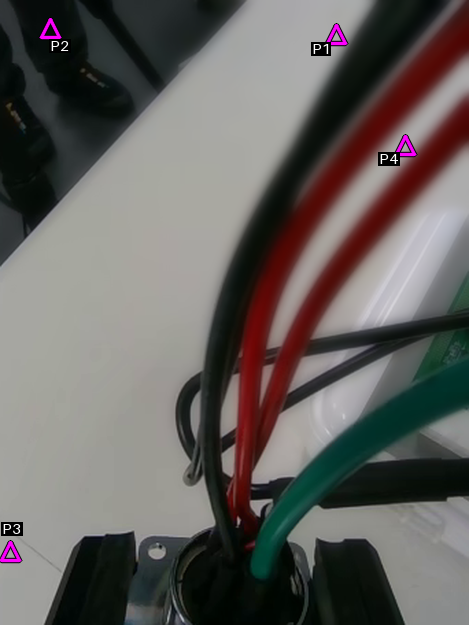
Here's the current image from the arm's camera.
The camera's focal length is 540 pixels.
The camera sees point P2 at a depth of 1120 mm.
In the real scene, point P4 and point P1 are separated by 144 mm, point to point.
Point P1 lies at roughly 489 mm from the camera.
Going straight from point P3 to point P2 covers 1118 mm.
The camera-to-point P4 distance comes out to 425 mm.
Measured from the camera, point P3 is 320 mm away.
